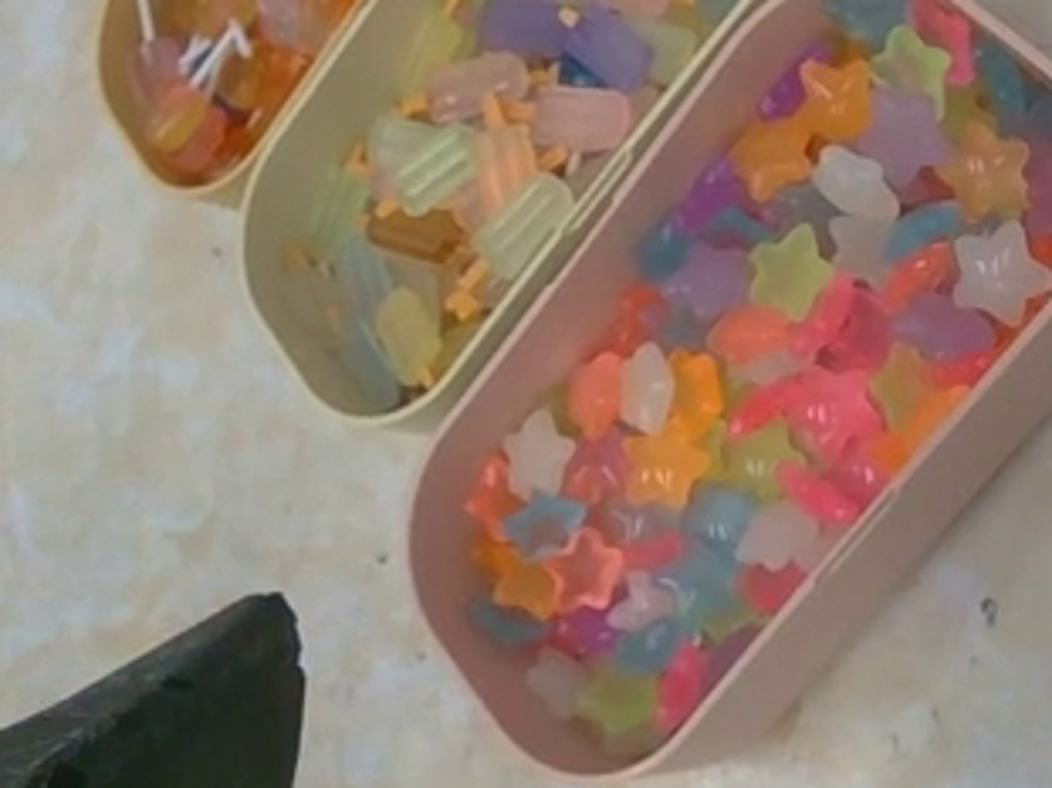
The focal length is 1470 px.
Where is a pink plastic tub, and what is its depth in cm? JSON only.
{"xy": [566, 322], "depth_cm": 35.2}
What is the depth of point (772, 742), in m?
0.34
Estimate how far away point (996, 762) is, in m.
0.32
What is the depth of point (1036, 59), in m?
0.29
